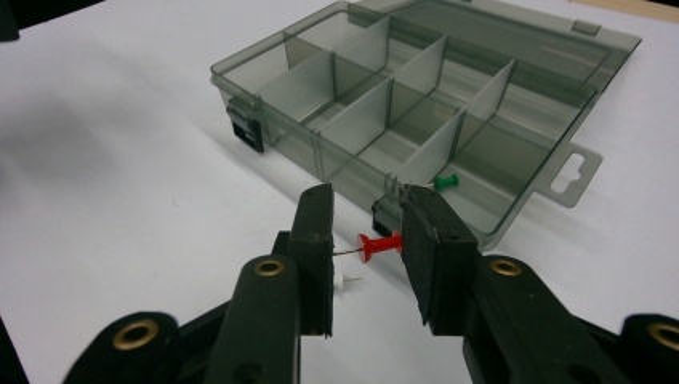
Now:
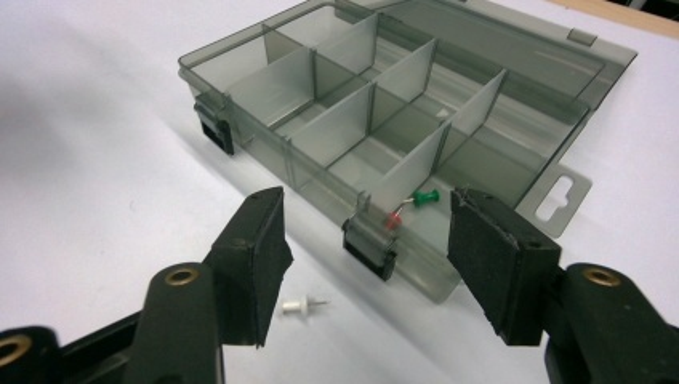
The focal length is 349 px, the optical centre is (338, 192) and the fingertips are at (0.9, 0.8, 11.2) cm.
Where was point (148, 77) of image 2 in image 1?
[178, 88]
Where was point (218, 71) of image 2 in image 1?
[246, 76]
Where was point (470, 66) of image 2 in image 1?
[479, 59]
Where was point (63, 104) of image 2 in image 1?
[103, 116]
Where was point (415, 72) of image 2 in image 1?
[428, 69]
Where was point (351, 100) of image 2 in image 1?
[371, 95]
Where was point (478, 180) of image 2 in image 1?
[491, 164]
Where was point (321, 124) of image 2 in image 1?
[345, 118]
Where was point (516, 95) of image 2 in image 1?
[525, 83]
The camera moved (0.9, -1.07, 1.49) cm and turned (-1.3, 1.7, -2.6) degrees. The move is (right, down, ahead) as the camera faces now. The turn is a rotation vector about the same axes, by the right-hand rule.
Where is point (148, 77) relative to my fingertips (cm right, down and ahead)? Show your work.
Match in image 1: (178, 88)
Lens distortion: small, but the point shifts too little to triangulate reliably
Estimated depth ≈ 26.1 cm
Right of the camera ≈ -14.4 cm
Down from the camera ≈ -8.7 cm
From the fingertips = (right, down, depth) - fingertips = (-14.4, -8.7, 26.1) - (0.9, 0.8, 11.2) = (-15.3, -9.5, 14.9) cm
Between the fingers? no
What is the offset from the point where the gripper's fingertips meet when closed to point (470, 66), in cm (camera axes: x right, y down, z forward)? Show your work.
Match in image 1: (479, 59)
Lens distortion: small
With the camera's turn undone = (479, 59) rotated by (1.3, -1.7, 2.6) degrees = (474, 58)
Parallax in y = 58 - 66 = -8 px, too small to triangulate
Estimated depth ≈ 21.4 cm
Right of the camera = (x - centre x) * depth / focal length = (470 - 338) * 21.4 / 349 = 8.1 cm
Down from the camera = (y - centre y) * depth / focal length = (66 - 192) * 21.4 / 349 = -7.7 cm
From the fingertips = (right, down, depth) - fingertips = (8.1, -7.7, 21.4) - (0.9, 0.8, 11.2) = (7.2, -8.5, 10.2) cm
Between the fingers? no
